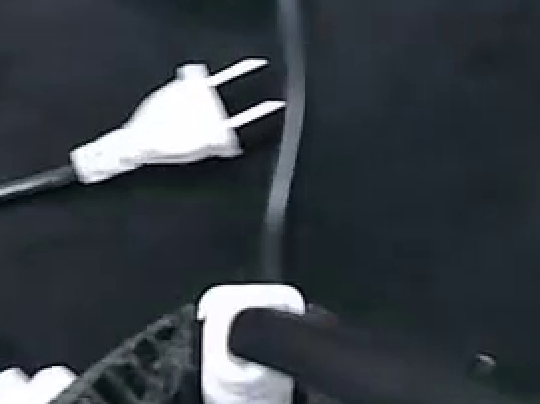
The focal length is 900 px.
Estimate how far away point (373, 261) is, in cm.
23.2
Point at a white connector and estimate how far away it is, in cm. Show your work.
Location: (180, 126)
Opposite edges: (168, 84), (182, 162)
Apparent span = √((182 − 168)² + (162 − 84)²) = 79 px
Actual span ≈ 2.0 cm
Depth = focal length × actual span / apparent span = 900 × 2.0 / 79 = 22.8 cm
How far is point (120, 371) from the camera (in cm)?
12.0
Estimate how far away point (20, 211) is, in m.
0.233
